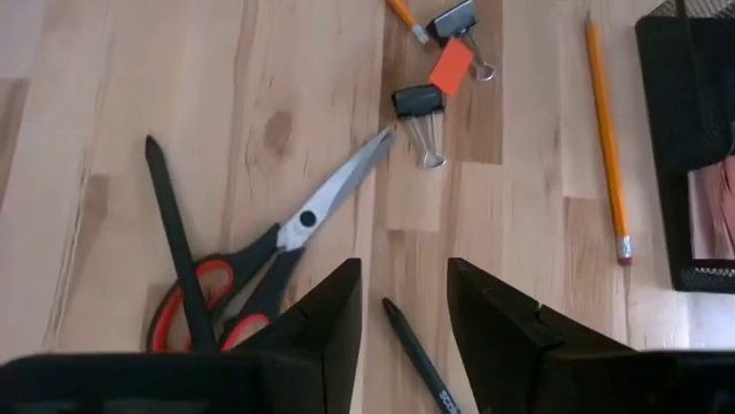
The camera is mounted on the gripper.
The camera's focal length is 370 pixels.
Question: How far do the fingertips need to slide left or right to match up with the scissors at (213, 277)?
Answer: Left 10.8 centimeters.

Question: What is the distance between the camera and the organizer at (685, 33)?
Answer: 26.3 centimeters.

Question: How far into the scene is the orange pencil at (624, 245), counting from the camera?
Answer: 25.3 centimeters.

Question: Right or left: which way to slide the gripper toward the orange pencil at (624, 245)?
Answer: Right.

Question: The scissors at (213, 277) are how far from the camera?
Answer: 22.3 centimeters.

